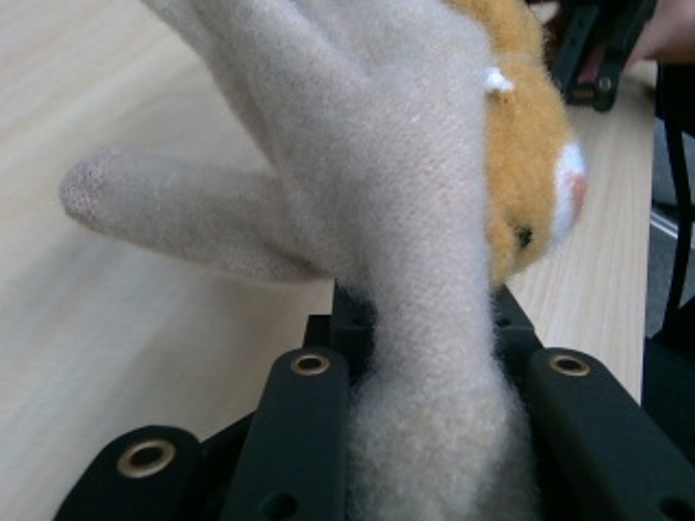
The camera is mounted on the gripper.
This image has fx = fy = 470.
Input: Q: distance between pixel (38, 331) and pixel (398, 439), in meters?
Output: 0.139 m.
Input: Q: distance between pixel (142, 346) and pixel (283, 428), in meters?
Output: 0.118 m.
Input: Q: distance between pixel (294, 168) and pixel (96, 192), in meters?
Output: 0.039 m.
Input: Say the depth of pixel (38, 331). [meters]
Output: 0.157 m.
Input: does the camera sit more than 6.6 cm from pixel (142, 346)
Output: Yes.
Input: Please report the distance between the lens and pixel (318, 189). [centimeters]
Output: 8.9 cm.
